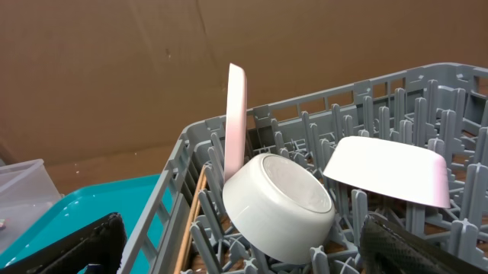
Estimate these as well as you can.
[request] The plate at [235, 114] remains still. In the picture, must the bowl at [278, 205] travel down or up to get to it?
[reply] up
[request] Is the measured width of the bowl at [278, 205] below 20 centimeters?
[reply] Yes
